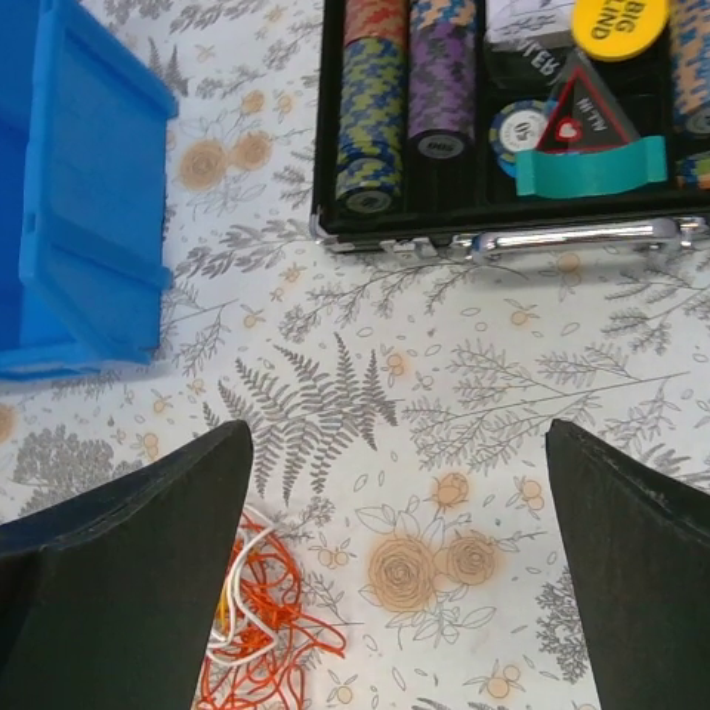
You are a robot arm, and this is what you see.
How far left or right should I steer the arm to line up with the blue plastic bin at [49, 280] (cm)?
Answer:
Left: 19.0 centimetres
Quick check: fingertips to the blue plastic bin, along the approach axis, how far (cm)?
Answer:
15.1 centimetres
